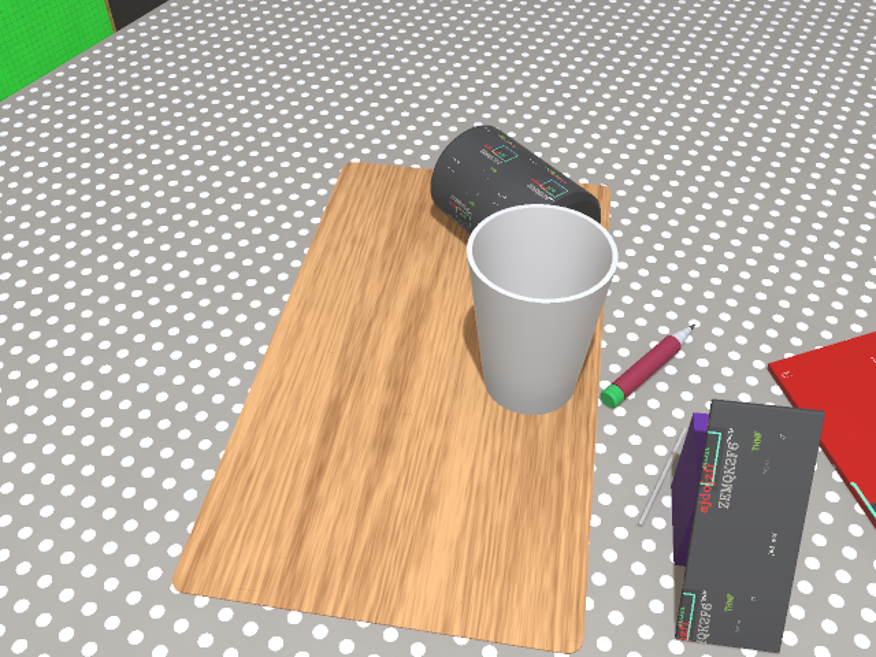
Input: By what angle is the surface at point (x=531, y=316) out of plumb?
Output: 7 degrees
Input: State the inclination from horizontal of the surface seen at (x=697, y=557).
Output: 59 degrees
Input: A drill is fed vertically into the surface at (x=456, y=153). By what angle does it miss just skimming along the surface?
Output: 54 degrees
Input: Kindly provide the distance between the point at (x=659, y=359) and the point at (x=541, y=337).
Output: 5 inches
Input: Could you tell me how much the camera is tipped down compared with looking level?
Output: 46 degrees
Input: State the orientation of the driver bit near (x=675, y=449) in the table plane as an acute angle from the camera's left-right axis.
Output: 61 degrees
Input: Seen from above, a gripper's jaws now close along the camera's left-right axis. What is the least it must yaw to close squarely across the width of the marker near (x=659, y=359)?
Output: 46 degrees
